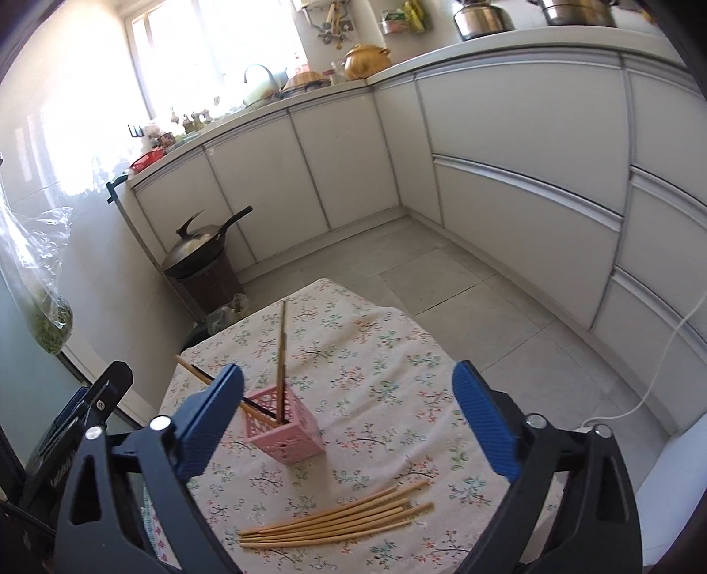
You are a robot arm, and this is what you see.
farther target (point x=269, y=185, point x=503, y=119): point x=269, y=185
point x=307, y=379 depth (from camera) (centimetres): 46.3
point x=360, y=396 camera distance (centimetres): 40.5
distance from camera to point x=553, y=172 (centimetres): 44.6
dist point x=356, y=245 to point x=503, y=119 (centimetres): 95.4
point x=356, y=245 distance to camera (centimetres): 136.4
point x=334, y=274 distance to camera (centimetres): 121.4
